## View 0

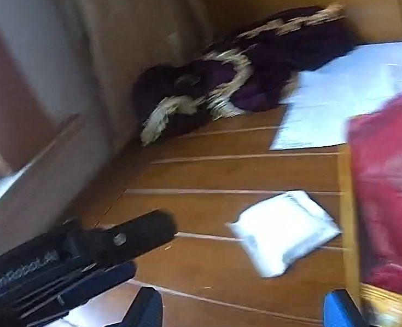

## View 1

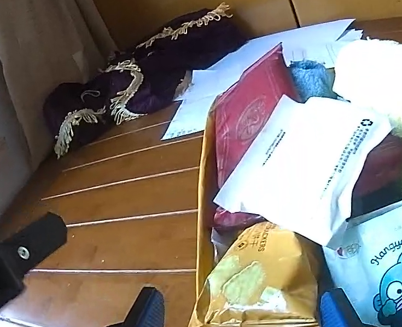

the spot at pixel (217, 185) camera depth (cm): 23.6
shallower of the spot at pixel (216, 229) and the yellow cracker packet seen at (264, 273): yellow cracker packet seen at (264, 273)
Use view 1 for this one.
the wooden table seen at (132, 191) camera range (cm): 36.2
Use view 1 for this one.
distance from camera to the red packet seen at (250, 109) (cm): 24.5
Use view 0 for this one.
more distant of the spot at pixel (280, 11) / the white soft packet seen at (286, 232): spot at pixel (280, 11)
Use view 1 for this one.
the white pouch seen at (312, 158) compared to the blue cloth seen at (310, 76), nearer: white pouch
